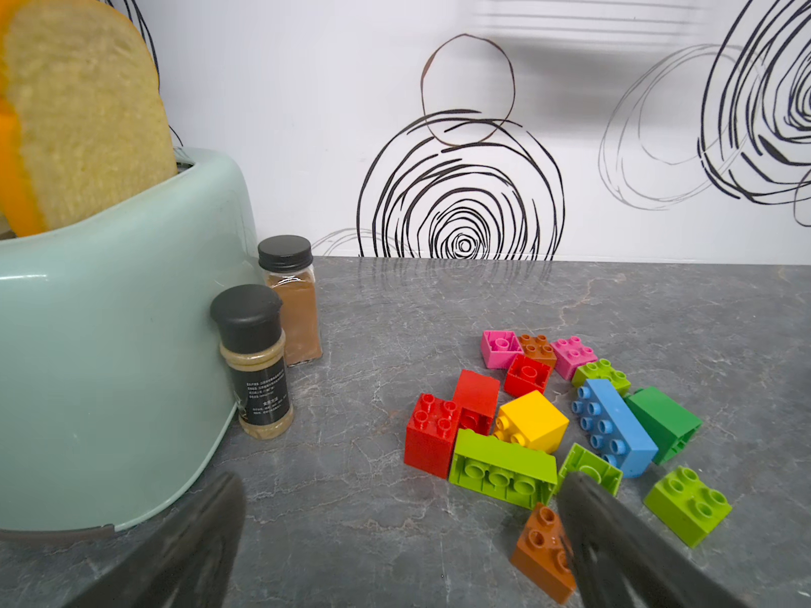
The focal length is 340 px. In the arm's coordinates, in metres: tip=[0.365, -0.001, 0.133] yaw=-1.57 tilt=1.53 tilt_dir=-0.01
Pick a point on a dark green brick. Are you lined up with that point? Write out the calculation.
Dark green brick: pixel (663, 421)
Going straight down, the gripper lands: below the image
Error right in the image ≈ 0.199 m
Error up in the image ≈ 0.121 m
Image right, in the arm's axes = (cos(yaw), sin(yaw)) = (cos(-1.57), sin(-1.57)) = (0.001, -1.000)
Image up, in the arm's axes = (-sin(yaw), cos(yaw)) = (1.000, 0.001)
Move = error right × image right + error up × image up = 0.199 × (0.001, -1.000) + 0.121 × (1.000, 0.001) = (0.121, -0.199) m
Target = tip + move = (0.365, -0.001) + (0.121, -0.199) = (0.486, -0.200) m
Length of the move = √(0.121² + (-0.199)²) = 0.233 m
Lined up (within 0.02 m)? 0.233 ≥ 0.02, so no
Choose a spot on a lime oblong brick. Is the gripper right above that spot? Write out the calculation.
Lime oblong brick: pixel (502, 466)
Going straight down, the gripper lands: below the image
Error right in the image ≈ 0.069 m
Error up in the image ≈ 0.082 m
Image right, in the arm's axes = (cos(yaw), sin(yaw)) = (cos(-1.57), sin(-1.57)) = (0.001, -1.000)
Image up, in the arm's axes = (-sin(yaw), cos(yaw)) = (1.000, 0.001)
Move = error right × image right + error up × image up = 0.069 × (0.001, -1.000) + 0.082 × (1.000, 0.001) = (0.082, -0.069) m
Target = tip + move = (0.365, -0.001) + (0.082, -0.069) = (0.447, -0.070) m
Length of the move = √(0.082² + (-0.069)²) = 0.107 m
Lined up (within 0.02 m)? 0.107 ≥ 0.02, so no
